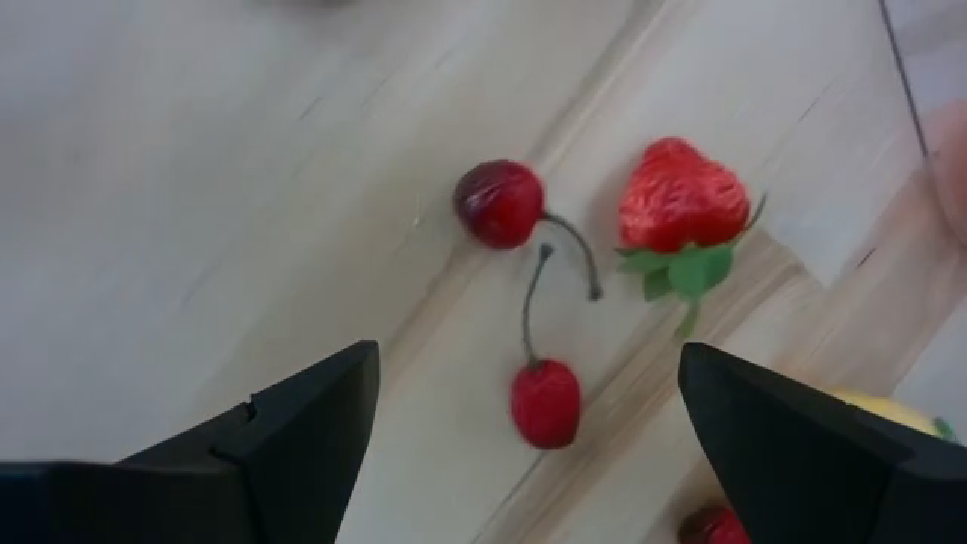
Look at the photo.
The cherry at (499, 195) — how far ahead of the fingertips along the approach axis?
2.0 centimetres
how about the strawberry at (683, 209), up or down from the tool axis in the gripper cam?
up
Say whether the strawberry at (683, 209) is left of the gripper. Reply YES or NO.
NO
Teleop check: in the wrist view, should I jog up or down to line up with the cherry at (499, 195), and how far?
up 3.4 centimetres
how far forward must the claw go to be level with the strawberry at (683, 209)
1.8 centimetres
